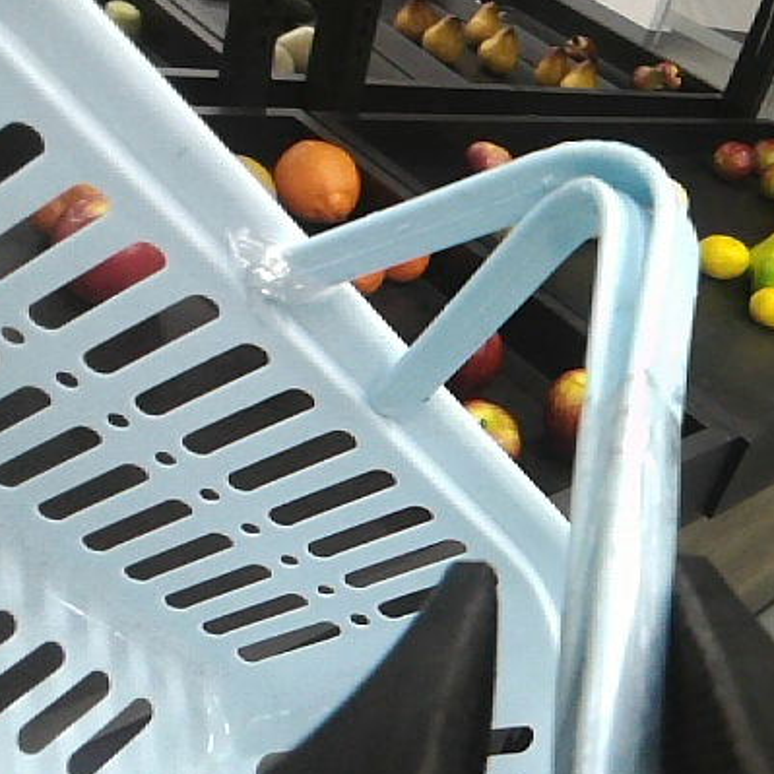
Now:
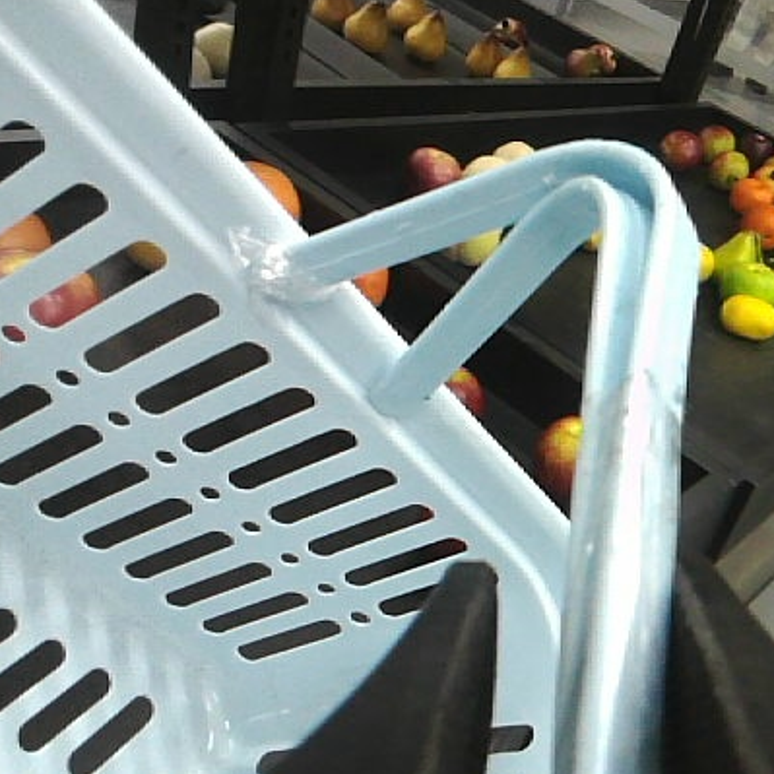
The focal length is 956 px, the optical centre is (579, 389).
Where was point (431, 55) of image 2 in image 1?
[503, 67]
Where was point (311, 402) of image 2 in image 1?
moved
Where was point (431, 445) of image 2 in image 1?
moved
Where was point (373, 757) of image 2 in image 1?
on the gripper
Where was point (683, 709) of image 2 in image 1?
on the gripper
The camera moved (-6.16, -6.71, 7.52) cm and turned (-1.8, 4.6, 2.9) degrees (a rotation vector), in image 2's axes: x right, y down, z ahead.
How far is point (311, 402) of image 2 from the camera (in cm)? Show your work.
Match in image 1: it moved, so can't triangulate
Depth: about 25.9 cm
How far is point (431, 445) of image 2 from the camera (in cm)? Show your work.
Match in image 1: it moved, so can't triangulate
Depth: about 26.0 cm
